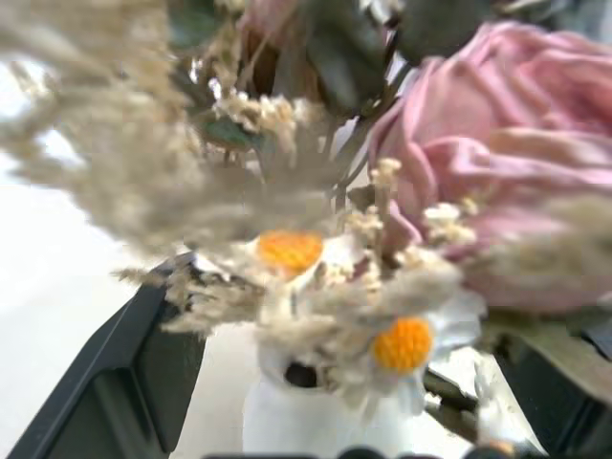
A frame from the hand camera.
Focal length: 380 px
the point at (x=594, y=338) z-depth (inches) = 2.4
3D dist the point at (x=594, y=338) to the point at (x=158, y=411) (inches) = 3.1
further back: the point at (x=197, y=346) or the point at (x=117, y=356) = point at (x=197, y=346)
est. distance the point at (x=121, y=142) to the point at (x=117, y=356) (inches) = 1.4
